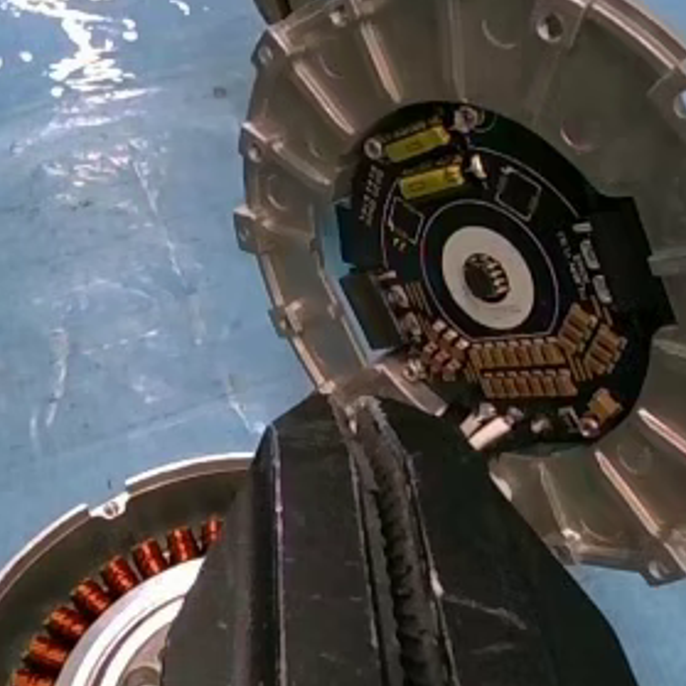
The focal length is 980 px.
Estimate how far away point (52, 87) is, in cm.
38.0
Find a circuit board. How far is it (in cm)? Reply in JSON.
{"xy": [500, 274], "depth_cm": 13.5}
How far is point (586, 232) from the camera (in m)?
0.12
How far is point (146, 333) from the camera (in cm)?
26.4
